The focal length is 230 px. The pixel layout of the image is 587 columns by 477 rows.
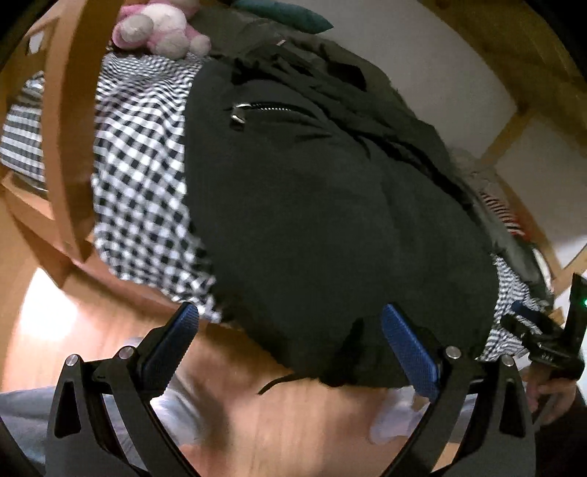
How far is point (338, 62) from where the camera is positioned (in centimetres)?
43.3

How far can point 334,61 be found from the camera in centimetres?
43.6

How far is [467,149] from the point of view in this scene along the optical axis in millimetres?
1178

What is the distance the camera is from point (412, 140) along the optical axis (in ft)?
0.972

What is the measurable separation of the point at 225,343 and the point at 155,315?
7.86 inches

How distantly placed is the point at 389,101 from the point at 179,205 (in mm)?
609

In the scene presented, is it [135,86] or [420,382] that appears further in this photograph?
[135,86]

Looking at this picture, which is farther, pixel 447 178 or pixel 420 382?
pixel 447 178

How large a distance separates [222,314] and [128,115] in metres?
0.202

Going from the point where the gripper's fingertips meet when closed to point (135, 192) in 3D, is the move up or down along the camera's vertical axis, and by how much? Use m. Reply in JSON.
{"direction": "up", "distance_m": 0.074}

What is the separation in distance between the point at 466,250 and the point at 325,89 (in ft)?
0.891

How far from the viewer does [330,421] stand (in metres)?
0.489

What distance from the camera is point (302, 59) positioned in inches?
12.40

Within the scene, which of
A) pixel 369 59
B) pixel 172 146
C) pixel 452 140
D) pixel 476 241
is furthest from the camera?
pixel 452 140

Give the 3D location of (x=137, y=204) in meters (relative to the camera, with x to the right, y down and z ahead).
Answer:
(-0.118, -0.030, 0.141)

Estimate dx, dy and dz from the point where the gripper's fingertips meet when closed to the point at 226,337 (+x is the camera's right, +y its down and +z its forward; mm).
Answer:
(-170, 210, 407)

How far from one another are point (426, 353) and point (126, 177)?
0.210 metres

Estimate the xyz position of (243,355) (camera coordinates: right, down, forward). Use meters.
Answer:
(-0.126, 0.291, 0.527)

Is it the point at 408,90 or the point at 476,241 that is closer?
the point at 476,241

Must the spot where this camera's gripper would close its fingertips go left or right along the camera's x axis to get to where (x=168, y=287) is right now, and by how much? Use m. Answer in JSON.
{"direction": "left", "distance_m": 0.111}

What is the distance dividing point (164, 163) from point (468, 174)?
1.517 m

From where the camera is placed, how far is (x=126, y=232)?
0.486 ft

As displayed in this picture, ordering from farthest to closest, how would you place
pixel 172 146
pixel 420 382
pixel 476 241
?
pixel 476 241 → pixel 172 146 → pixel 420 382

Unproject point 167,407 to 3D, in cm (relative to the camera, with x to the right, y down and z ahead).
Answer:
(-24.3, 32.0, 30.4)

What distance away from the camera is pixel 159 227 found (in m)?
0.152

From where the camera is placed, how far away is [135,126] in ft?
0.446

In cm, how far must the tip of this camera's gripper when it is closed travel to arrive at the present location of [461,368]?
9.8
